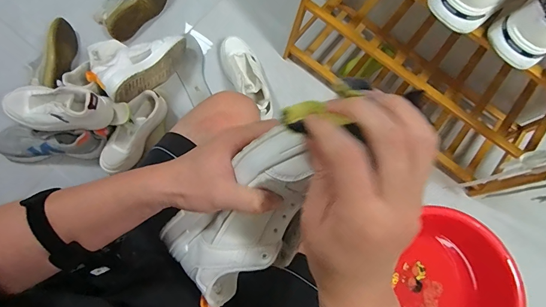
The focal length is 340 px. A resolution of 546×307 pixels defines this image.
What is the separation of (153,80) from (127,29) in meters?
0.223

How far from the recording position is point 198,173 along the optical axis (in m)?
0.307

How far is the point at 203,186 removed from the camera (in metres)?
0.298

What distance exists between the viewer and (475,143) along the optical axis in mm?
1126

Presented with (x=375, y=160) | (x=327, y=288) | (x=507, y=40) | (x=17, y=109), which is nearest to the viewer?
(x=375, y=160)

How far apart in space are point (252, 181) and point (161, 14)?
976 millimetres

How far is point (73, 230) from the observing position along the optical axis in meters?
0.312

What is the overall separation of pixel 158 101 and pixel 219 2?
446 millimetres

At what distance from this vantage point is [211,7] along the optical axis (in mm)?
1126

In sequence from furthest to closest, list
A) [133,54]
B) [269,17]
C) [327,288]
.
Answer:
1. [269,17]
2. [133,54]
3. [327,288]

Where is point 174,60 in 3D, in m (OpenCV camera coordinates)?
(-0.296, -0.275, 0.998)

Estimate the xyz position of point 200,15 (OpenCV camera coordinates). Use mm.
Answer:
(-242, -451, 1116)

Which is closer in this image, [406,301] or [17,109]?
[17,109]

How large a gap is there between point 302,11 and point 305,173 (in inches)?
28.25

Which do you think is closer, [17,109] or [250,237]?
[250,237]

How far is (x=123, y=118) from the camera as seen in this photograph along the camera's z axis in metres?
0.843

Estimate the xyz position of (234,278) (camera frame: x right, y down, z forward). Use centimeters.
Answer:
(-4.9, 15.4, 41.8)

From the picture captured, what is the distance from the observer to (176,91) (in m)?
1.010

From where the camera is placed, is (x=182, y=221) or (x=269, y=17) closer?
(x=182, y=221)

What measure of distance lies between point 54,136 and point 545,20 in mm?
1053

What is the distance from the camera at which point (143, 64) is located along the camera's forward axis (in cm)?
88.2

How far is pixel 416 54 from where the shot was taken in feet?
2.962

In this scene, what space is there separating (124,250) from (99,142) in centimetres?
59.0
